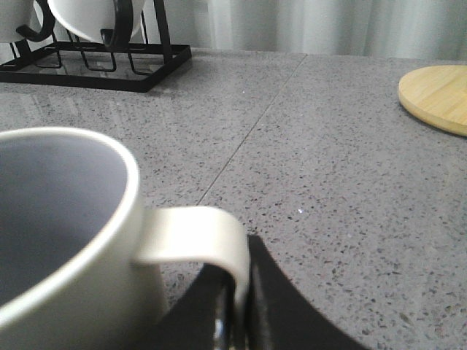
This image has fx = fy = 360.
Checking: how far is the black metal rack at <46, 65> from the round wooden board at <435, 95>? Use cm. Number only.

46.3

